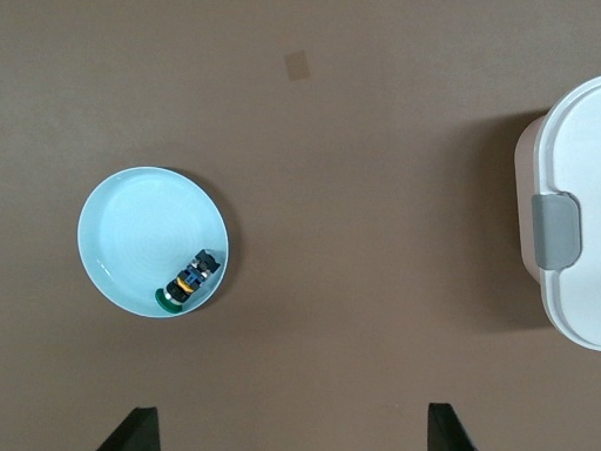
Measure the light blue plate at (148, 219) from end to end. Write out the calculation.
True span ~ 18.9 cm
Edge pixels: (97, 186), (208, 298)
Apparent span = sqrt((208 - 97)**2 + (298 - 186)**2) = 158 px
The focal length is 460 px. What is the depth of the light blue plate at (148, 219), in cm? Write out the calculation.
Distance from the camera = focal length * true span / apparent span = 460 * 18.9 / 158 = 55.0 cm
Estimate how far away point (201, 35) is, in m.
0.514
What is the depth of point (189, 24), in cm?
51.2
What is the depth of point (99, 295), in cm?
58.6
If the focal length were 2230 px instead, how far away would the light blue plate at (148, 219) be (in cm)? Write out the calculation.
Distance from the camera = focal length * true span / apparent span = 2230 * 18.9 / 158 = 266.8 cm
